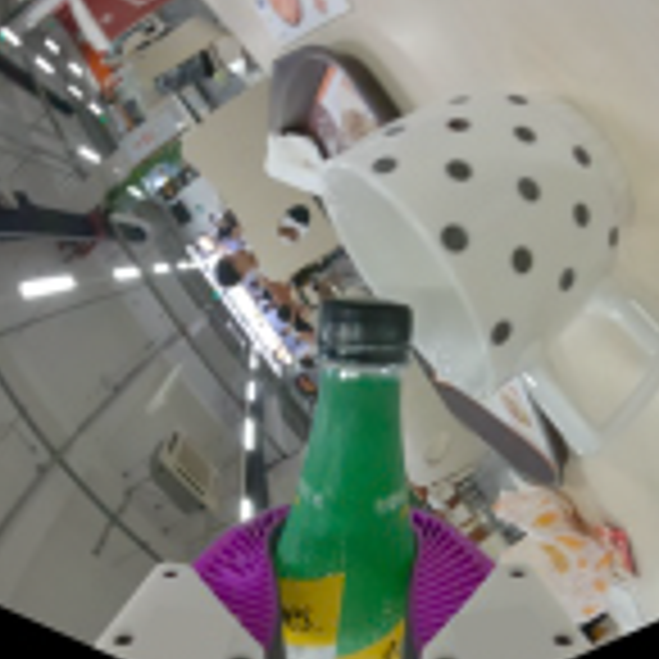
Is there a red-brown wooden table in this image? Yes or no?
No
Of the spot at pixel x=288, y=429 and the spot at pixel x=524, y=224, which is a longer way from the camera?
The spot at pixel x=288, y=429
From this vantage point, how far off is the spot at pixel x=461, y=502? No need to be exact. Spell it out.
Six thousand four hundred eighty-seven millimetres
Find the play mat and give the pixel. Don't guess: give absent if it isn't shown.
absent
